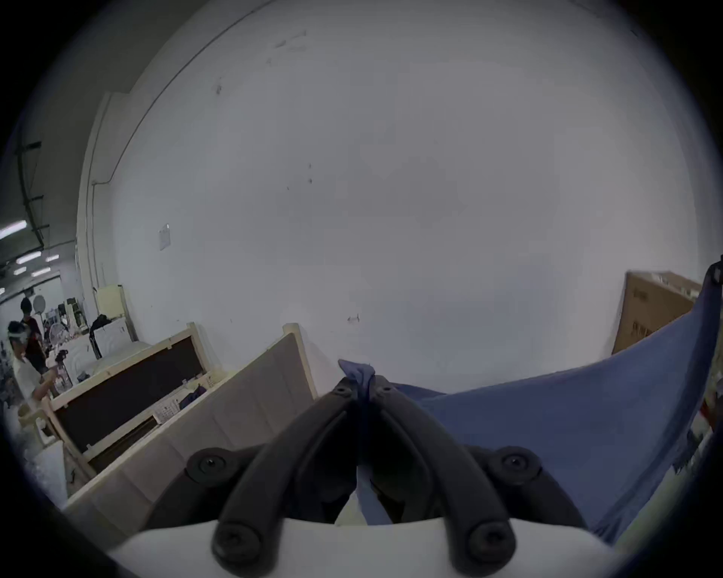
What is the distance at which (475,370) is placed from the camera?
2.424 feet

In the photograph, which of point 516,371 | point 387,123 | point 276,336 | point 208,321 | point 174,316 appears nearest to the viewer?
point 387,123

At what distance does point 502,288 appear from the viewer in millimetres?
641

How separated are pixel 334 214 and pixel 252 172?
46.5 centimetres

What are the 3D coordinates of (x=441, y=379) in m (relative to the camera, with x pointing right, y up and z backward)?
(0.327, -0.366, -0.788)

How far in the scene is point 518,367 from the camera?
0.683m

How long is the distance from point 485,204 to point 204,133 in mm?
1497

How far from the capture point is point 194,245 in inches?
39.65

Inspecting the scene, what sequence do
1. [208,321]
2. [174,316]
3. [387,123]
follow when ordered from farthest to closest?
[174,316] → [208,321] → [387,123]

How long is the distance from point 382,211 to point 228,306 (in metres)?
0.940

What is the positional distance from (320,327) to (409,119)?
874 millimetres

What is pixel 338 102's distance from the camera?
0.612m

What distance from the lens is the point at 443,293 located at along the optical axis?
0.706 m

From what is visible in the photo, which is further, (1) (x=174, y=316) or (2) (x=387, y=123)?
(1) (x=174, y=316)

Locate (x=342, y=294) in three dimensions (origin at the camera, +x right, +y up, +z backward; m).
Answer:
(-0.074, -0.015, -0.814)

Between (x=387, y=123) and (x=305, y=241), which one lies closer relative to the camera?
(x=387, y=123)

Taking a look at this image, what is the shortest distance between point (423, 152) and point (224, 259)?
102.3cm

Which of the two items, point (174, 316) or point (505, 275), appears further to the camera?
point (174, 316)

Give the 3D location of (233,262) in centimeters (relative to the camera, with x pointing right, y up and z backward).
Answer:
(-63.9, 13.9, -93.9)

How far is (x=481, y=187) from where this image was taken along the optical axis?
0.578m

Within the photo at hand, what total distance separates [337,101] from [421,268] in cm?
72.5

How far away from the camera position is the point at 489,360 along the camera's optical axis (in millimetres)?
714

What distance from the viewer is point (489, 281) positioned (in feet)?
2.131
